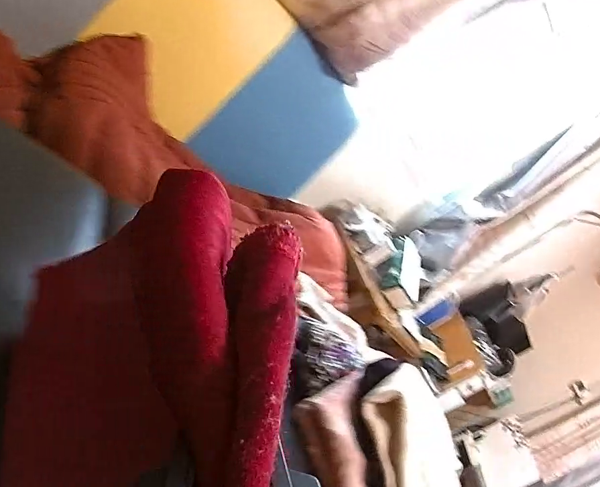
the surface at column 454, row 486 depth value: 0.6 m
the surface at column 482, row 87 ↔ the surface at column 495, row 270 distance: 1.3 m
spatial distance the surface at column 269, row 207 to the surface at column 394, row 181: 0.8 m
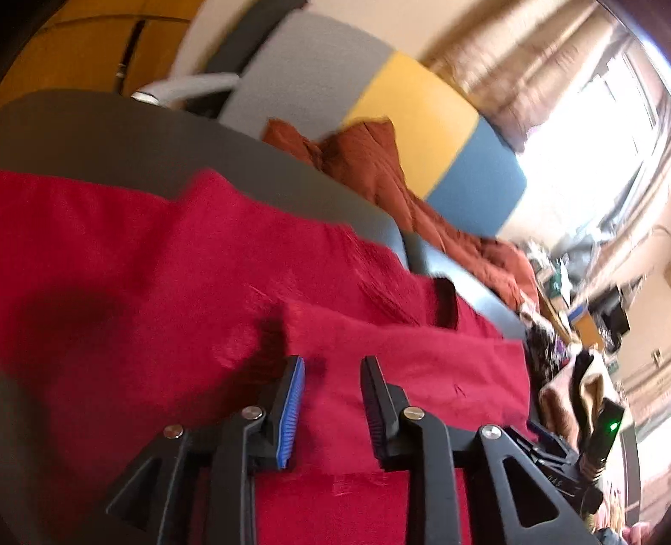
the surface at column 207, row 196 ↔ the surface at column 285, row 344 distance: 0.1 m
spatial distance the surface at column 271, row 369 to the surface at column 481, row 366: 0.2 m
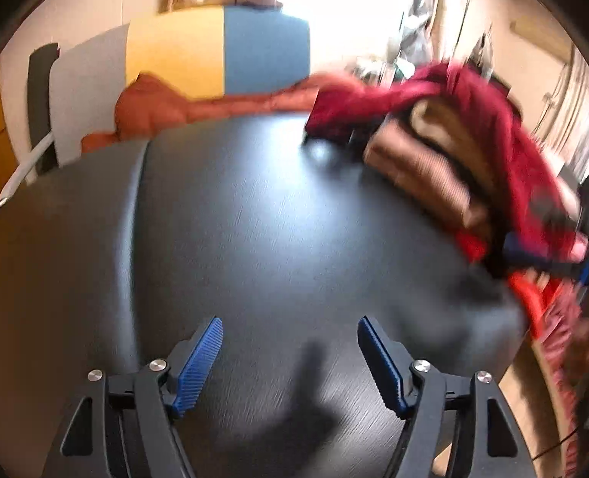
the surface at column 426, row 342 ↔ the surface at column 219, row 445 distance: 0.2 m
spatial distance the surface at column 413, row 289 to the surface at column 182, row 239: 0.2 m
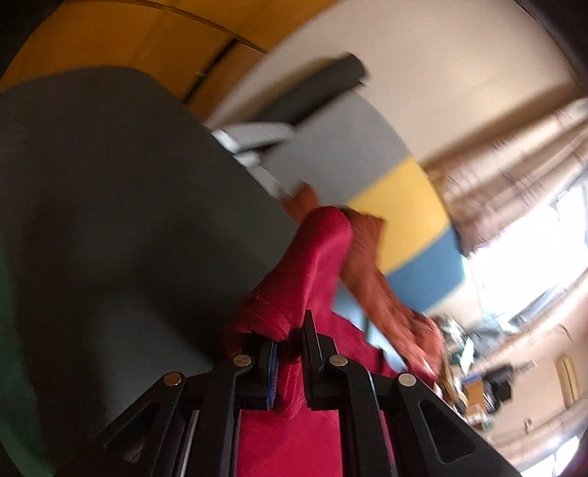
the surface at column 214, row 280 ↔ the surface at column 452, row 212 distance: 1.1 m
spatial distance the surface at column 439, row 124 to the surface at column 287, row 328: 1.2 m
